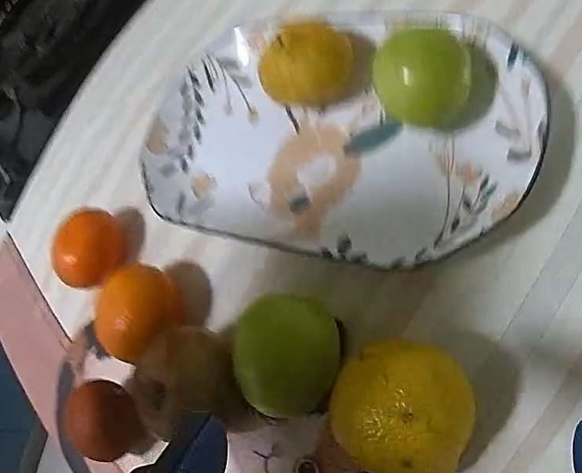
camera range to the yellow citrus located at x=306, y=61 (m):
0.265
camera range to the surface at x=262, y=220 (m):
0.289
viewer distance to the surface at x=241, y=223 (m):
0.292
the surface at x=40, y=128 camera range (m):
0.535
